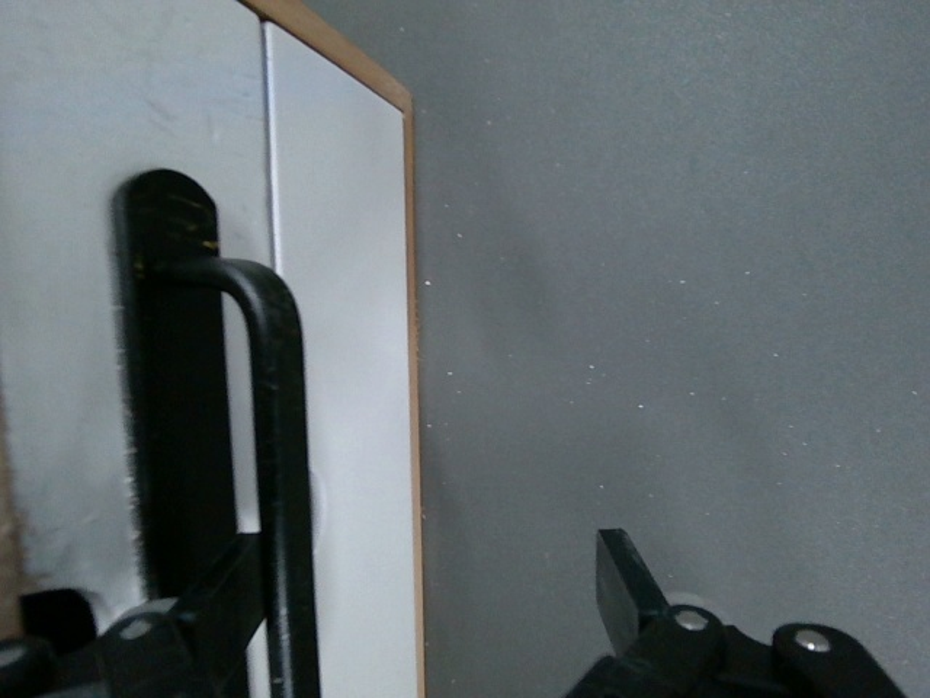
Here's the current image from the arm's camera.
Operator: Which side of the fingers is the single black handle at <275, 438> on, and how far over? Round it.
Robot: 0.03 meters to the left
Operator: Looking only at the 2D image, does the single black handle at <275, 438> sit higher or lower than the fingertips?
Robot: higher
